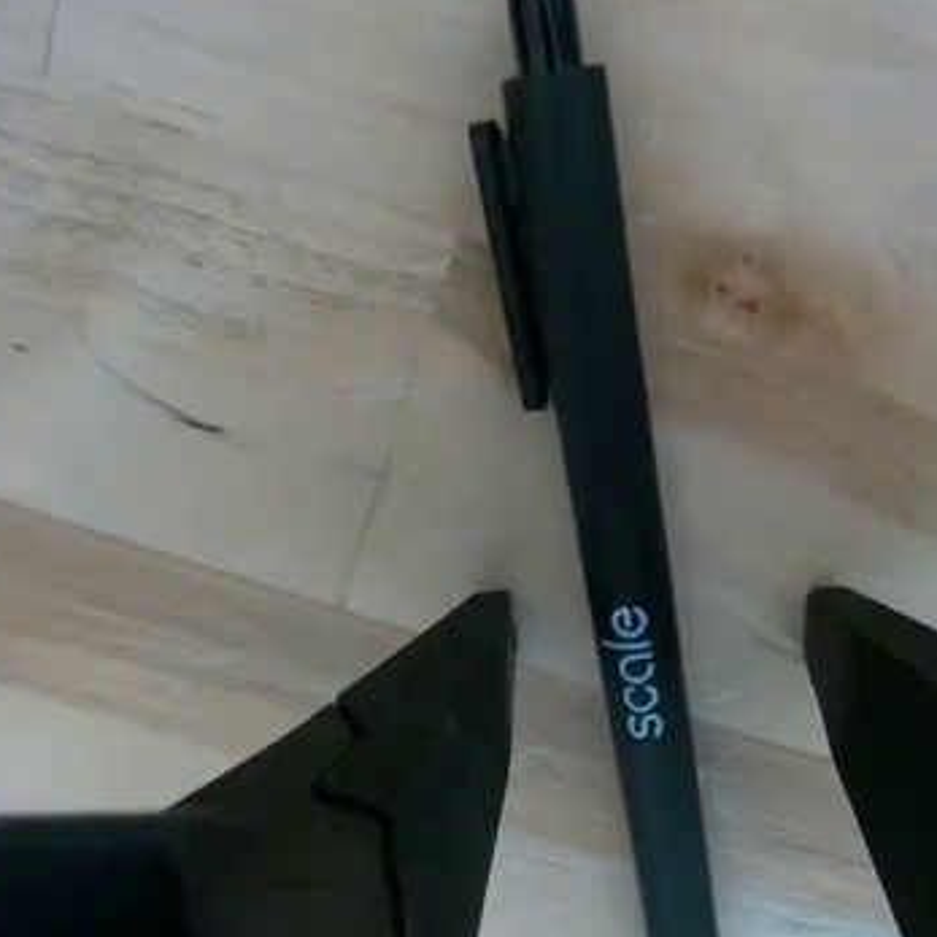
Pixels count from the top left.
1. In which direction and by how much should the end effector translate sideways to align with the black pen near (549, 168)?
The left/right gap between the gripper fingers and the black pen near (549, 168) measures 1.3 cm to the left.
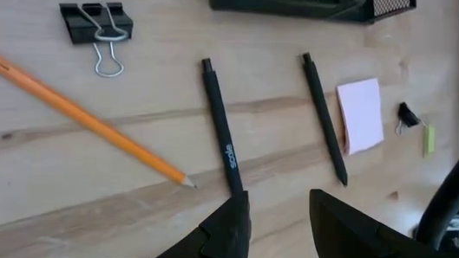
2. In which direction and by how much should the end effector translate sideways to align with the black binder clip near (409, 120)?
The left/right gap between the gripper fingers and the black binder clip near (409, 120) measures 20.0 cm to the right.
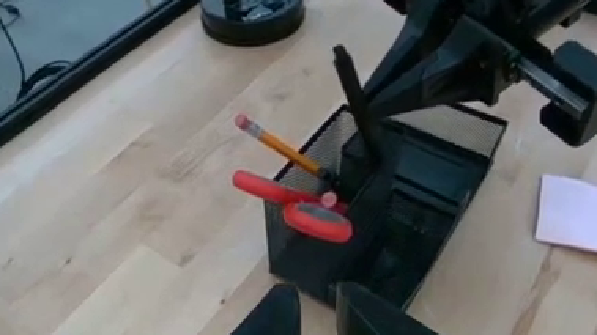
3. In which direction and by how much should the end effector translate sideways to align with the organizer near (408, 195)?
The left/right gap between the gripper fingers and the organizer near (408, 195) measures 10.4 cm to the right.
